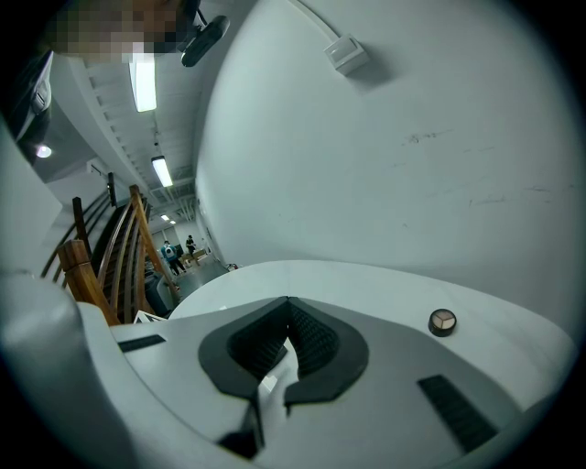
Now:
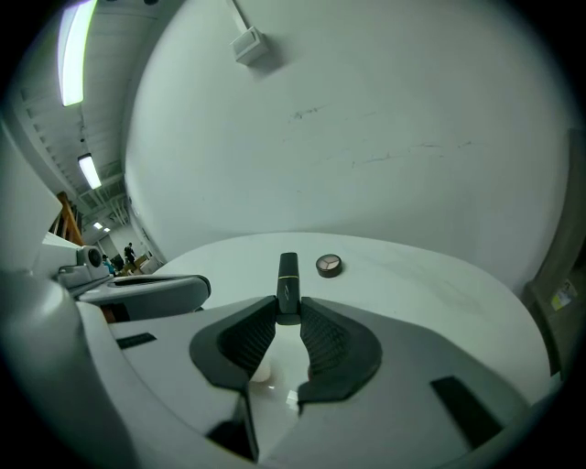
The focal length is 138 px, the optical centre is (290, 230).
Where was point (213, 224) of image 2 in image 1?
[286, 242]
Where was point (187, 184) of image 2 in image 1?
[263, 197]
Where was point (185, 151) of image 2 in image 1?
[265, 165]
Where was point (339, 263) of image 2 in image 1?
[454, 322]
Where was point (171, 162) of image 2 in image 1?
[247, 174]
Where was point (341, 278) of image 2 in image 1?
[451, 338]
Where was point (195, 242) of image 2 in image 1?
[260, 253]
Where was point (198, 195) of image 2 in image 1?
[274, 210]
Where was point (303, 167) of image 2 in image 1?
[414, 198]
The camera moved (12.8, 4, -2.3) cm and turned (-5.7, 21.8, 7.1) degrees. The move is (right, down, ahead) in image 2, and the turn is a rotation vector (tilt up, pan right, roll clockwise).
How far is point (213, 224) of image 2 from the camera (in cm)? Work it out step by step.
Same point in image 1: (286, 242)
Lens distortion: too large to triangulate
Estimated depth ≈ 68.4 cm
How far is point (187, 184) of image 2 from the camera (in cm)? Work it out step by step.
Same point in image 1: (263, 197)
Lens distortion: too large to triangulate
Estimated depth ≈ 63.3 cm
